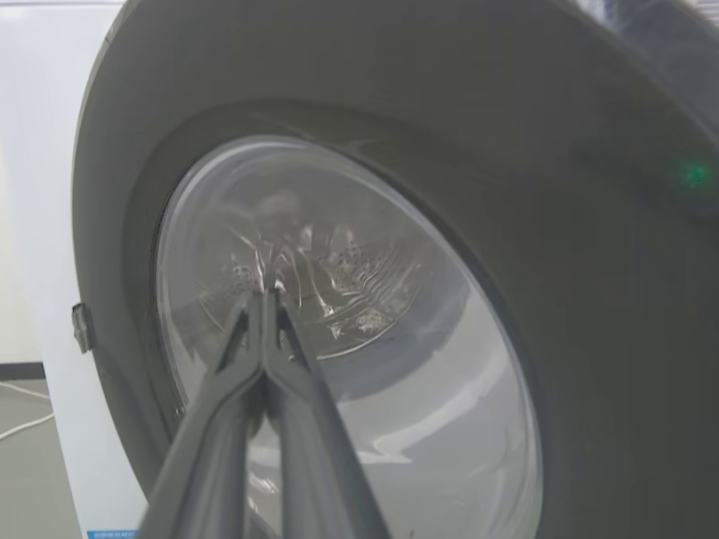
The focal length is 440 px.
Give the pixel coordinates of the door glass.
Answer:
(359,338)

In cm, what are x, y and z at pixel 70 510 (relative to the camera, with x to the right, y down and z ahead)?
(-49.6, 42.2, 66.9)

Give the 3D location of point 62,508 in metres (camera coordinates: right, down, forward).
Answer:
(-0.512, 0.420, 0.670)

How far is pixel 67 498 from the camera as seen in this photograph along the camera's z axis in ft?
2.265

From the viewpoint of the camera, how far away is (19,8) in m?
0.315

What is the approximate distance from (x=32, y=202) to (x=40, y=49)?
133mm

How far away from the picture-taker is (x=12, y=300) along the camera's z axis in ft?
2.970

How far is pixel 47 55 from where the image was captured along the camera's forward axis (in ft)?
1.078

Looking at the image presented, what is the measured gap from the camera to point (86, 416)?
0.440 metres

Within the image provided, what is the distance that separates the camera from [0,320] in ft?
3.002

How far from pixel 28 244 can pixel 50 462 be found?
24.98 inches

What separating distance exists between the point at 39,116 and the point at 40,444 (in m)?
0.784

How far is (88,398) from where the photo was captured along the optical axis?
1.418 feet

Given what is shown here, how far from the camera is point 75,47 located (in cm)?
33.3
